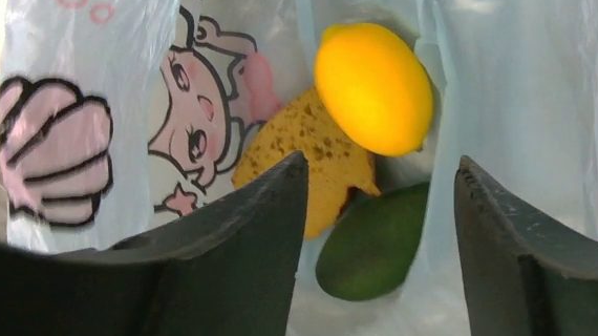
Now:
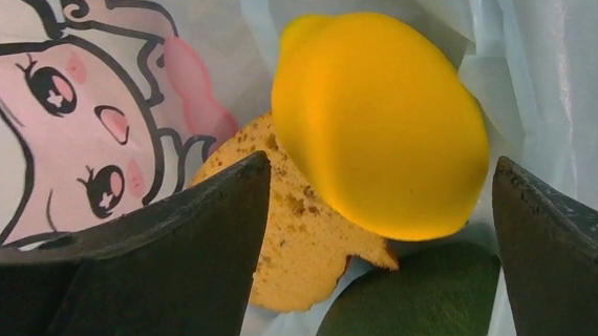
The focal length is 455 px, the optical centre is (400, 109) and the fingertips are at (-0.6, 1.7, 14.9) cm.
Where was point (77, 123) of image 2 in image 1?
[189, 99]
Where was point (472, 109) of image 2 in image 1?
[423, 77]
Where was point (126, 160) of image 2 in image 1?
[209, 131]
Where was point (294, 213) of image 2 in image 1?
[316, 159]
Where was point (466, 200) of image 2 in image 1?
[420, 135]
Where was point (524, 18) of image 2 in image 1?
[451, 33]
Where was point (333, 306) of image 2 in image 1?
[332, 232]
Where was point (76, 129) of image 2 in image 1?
[188, 102]
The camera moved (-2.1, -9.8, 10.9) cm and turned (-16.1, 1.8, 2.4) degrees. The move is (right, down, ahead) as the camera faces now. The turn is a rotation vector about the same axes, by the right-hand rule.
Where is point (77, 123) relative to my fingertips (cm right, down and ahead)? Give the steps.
Same point in image 1: (189, 99)
Lens distortion: small
Corrected for the turn = (189, 99) rotated by (16.1, -1.8, -2.4) degrees = (158, -24)
Shift in y = -24 - 123 = -147 px
Pixels from centre = -24 - 109 = -133 px
Depth = (focal length × move down - pixels from centre × move ahead) / shift = (455 × (-9.8) - (-133) × 10.9) / (-147) = (-4459 - (-1449.7)) / (-147) = -3009.3 / (-147) = 20.5 cm
Right of the camera ≈ -14.8 cm
Down from the camera ≈ 0.6 cm
From the fingertips = (right, down, depth) - fingertips = (-14.8, 0.6, 20.5) - (-0.6, 1.7, 14.9) = (-14.2, -1.1, 5.6) cm
If I closed now, would that point be between the fingertips? no
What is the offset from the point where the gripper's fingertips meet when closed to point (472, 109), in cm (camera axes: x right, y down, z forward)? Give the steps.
Same point in image 1: (423, 77)
Lens distortion: small
Corrected for the turn = (423, 77) rotated by (16.1, -1.8, -2.4) degrees = (405, -58)
Shift in y = -58 - 109 = -167 px
Pixels from centre = -58 - 109 = -167 px
Depth = (focal length × move down - pixels from centre × move ahead) / shift = (455 × (-9.8) - (-167) × 10.9) / (-167) = (-4459 - (-1820.3)) / (-167) = -2638.7 / (-167) = 15.8 cm
Right of the camera = (x - centre x) × depth / focal length = (472 - 400) × 15.8 / 455 = 2.5 cm
Down from the camera = (y - centre y) × depth / focal length = (109 - 109) × 15.8 / 455 = 0.0 cm
From the fingertips = (right, down, depth) - fingertips = (2.5, 0.0, 15.8) - (-0.6, 1.7, 14.9) = (3.1, -1.7, 0.9) cm
If I closed now, would that point be between the fingertips? no
